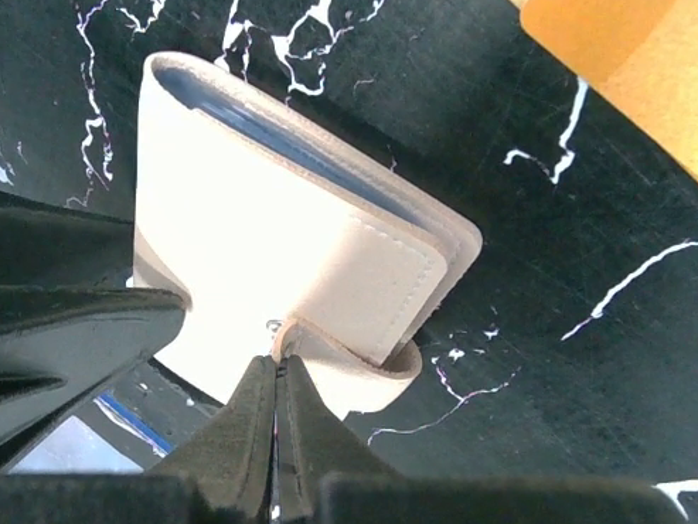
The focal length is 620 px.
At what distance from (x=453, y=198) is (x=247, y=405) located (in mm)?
58

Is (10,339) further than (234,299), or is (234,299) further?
(234,299)

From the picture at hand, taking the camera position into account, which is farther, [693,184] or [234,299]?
[234,299]

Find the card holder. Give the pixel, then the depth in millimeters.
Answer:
(278, 223), 129 millimeters

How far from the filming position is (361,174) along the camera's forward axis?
12.4 centimetres

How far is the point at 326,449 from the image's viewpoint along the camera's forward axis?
86 millimetres

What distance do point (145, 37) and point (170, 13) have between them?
11mm

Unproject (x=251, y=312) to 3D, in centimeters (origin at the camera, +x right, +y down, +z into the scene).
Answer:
(-2.5, 1.3, 15.4)

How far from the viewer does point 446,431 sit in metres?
0.177

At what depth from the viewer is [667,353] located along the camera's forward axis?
0.125m

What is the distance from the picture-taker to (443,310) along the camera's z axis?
14.7 centimetres

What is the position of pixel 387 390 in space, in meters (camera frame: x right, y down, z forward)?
(0.009, 0.031, 0.151)

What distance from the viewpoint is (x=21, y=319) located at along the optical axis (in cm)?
12.5

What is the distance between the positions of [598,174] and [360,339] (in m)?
0.062

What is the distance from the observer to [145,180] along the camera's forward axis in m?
0.140

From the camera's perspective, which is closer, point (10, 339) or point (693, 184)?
point (693, 184)

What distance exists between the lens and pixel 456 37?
105 millimetres

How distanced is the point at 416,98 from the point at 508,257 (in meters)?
0.037
